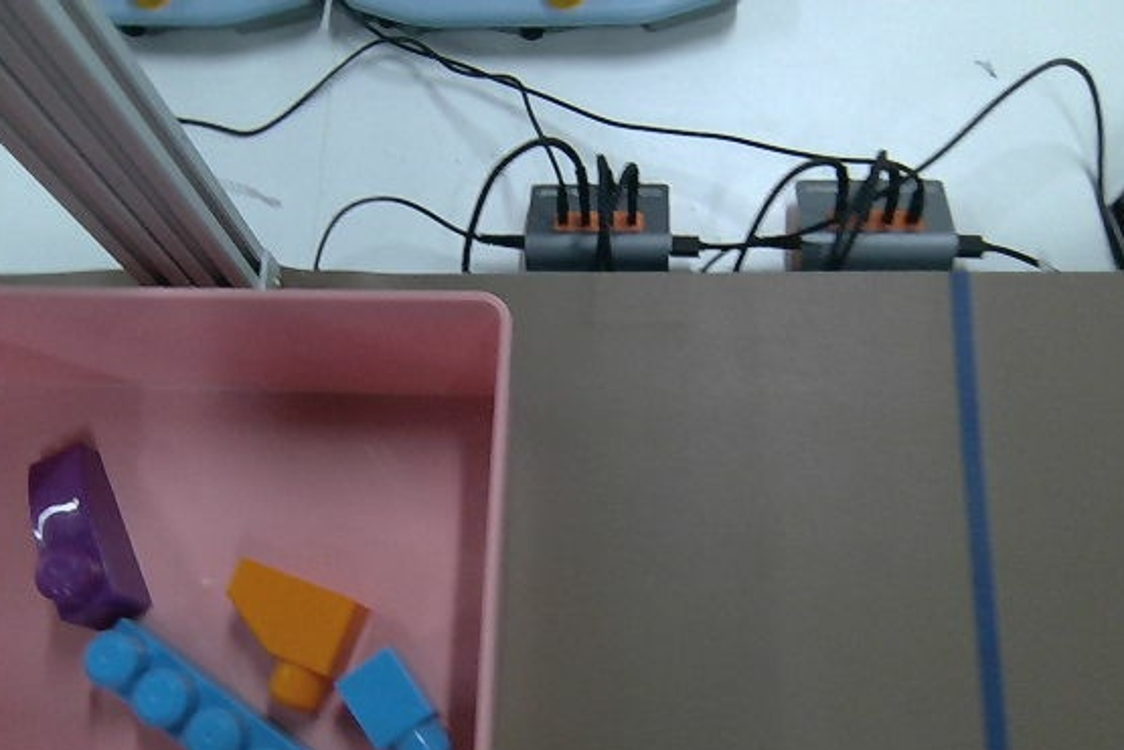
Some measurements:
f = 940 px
Q1. I'd like to know the width of the purple block at (86, 572).
A. 0.043 m
B. 0.067 m
C. 0.028 m
A1. A.

Q2. Let me know the length of the purple block at (86, 572).
A. 0.096 m
B. 0.142 m
A2. A.

Q3. If you measured straight from the purple block at (86, 572) to the orange block at (306, 627) with a ruler, what would you get?
A. 0.107 m
B. 0.035 m
C. 0.186 m
D. 0.062 m
A3. A.

Q4. How far into the scene is the purple block at (86, 572), counting from the camera?
A. 0.443 m
B. 0.847 m
A4. A.

